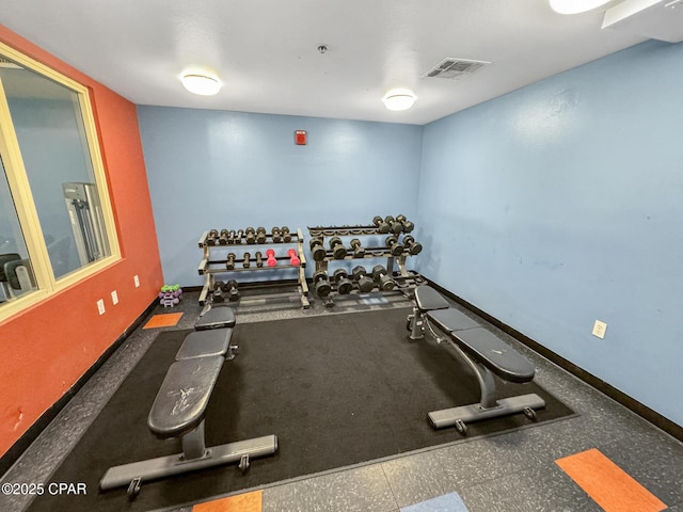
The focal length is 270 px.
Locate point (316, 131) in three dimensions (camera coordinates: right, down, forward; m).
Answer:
(-0.33, -1.63, 3.60)

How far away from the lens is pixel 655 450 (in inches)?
60.6

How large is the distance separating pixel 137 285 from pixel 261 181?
1.83 metres

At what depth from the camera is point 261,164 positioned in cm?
352

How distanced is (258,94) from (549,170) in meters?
2.71

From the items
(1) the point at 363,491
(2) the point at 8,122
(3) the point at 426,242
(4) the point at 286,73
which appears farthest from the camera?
(3) the point at 426,242

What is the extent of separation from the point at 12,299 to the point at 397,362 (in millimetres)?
2604

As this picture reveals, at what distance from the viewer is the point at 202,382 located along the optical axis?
1.41 m

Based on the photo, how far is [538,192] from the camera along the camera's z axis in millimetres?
2395

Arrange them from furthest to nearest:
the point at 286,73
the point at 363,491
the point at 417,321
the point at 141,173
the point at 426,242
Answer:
the point at 426,242
the point at 141,173
the point at 417,321
the point at 286,73
the point at 363,491

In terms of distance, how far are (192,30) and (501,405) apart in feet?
9.73

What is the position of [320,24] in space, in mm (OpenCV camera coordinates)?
(-115, -1280, 1513)

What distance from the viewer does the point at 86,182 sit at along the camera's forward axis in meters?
2.41

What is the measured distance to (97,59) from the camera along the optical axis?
1.93m

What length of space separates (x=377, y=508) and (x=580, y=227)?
7.56 feet

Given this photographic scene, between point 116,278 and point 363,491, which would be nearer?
point 363,491

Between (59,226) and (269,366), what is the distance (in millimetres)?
2097

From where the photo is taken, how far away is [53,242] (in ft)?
7.13

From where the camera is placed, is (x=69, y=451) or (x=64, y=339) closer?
(x=69, y=451)

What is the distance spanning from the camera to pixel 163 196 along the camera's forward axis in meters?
3.34

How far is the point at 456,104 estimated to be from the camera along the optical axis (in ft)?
9.80

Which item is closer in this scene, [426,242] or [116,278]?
[116,278]

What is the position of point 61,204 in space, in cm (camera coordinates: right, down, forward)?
(-234, -43, 229)
